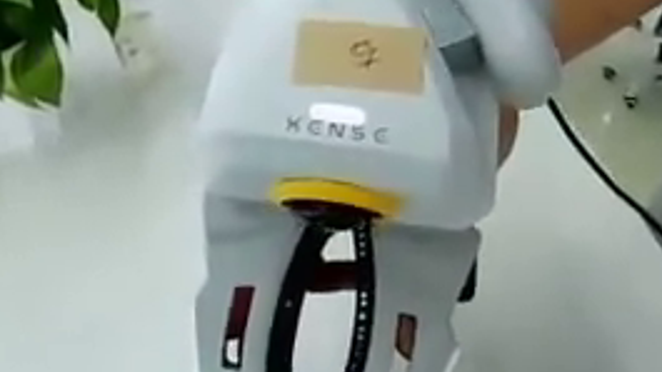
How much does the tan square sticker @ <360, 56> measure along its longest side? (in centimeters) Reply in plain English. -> The object referred to as the tan square sticker @ <360, 56> is roughly 2.5 centimeters long.
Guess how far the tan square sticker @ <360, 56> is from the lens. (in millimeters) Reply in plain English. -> Looking through the camera, the tan square sticker @ <360, 56> is about 101 millimeters away.
